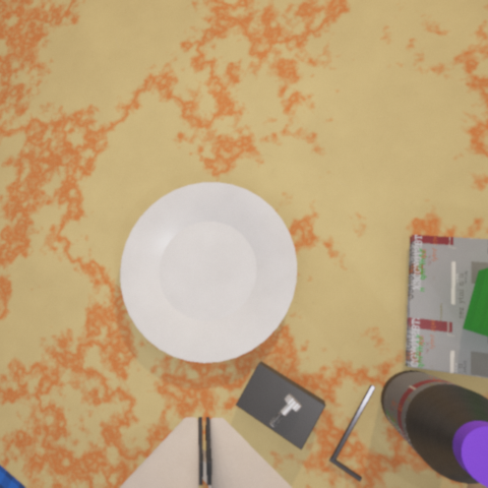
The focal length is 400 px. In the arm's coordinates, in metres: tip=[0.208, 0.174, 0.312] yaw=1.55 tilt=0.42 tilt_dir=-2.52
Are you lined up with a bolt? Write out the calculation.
Bolt: pixel (286, 409)
Spot straight below the gripper: (274, 357)
Offset right in the image: about 0.012 m
Offset up in the image: about -0.040 m
Image right, in the arm's axes = (cos(yaw), sin(yaw)) = (cos(1.55), sin(1.55)) = (0.021, 1.000)
Image up, in the arm's axes = (-sin(yaw), cos(yaw)) = (-1.000, 0.021)
Move = offset right * image right + offset up * image up = 0.012 * (0.021, 1.000) + (-0.040) * (-1.000, 0.021) = (0.040, 0.011) m
Target = tip + move = (0.208, 0.174) + (0.040, 0.011) = (0.248, 0.185) m
Length of the move = sqrt(0.040^2 + 0.011^2) = 0.041 m
Lined up (within 0.02 m)? 0.041 >= 0.02, so no
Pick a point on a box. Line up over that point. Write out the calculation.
Box: pixel (271, 401)
Spot straight below the gripper: (274, 357)
Offset right in the image: about -0.001 m
Offset up in the image: about -0.036 m
Image right, in the arm's axes = (cos(yaw), sin(yaw)) = (cos(1.55), sin(1.55)) = (0.021, 1.000)
Image up, in the arm's axes = (-sin(yaw), cos(yaw)) = (-1.000, 0.021)
Move = offset right * image right + offset up * image up = -0.001 * (0.021, 1.000) + (-0.036) * (-1.000, 0.021) = (0.036, -0.002) m
Target = tip + move = (0.208, 0.174) + (0.036, -0.002) = (0.244, 0.172) m
Length of the move = sqrt(0.036^2 + (-0.002)^2) = 0.036 m
Already lined up (within 0.02 m)? 0.036 >= 0.02, so no
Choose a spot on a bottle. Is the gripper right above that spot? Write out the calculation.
Bottle: pixel (453, 429)
Spot straight below the gripper: (274, 357)
Offset right in the image: about 0.111 m
Offset up in the image: about -0.027 m
Image right, in the arm's axes = (cos(yaw), sin(yaw)) = (cos(1.55), sin(1.55)) = (0.021, 1.000)
Image up, in the arm's axes = (-sin(yaw), cos(yaw)) = (-1.000, 0.021)
Move = offset right * image right + offset up * image up = 0.111 * (0.021, 1.000) + (-0.027) * (-1.000, 0.021) = (0.029, 0.110) m
Target = tip + move = (0.208, 0.174) + (0.029, 0.110) = (0.237, 0.284) m
Length of the move = sqrt(0.029^2 + 0.110^2) = 0.114 m
Lined up (within 0.02 m)? 0.114 >= 0.02, so no
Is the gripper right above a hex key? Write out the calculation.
Hex key: pixel (348, 433)
Spot straight below the gripper: (274, 357)
Offset right in the image: about 0.064 m
Offset up in the image: about -0.064 m
Image right, in the arm's axes = (cos(yaw), sin(yaw)) = (cos(1.55), sin(1.55)) = (0.021, 1.000)
Image up, in the arm's axes = (-sin(yaw), cos(yaw)) = (-1.000, 0.021)
Move = offset right * image right + offset up * image up = 0.064 * (0.021, 1.000) + (-0.064) * (-1.000, 0.021) = (0.065, 0.063) m
Target = tip + move = (0.208, 0.174) + (0.065, 0.063) = (0.273, 0.237) m
Length of the move = sqrt(0.065^2 + 0.063^2) = 0.091 m
Lined up (within 0.02 m)? 0.091 >= 0.02, so no
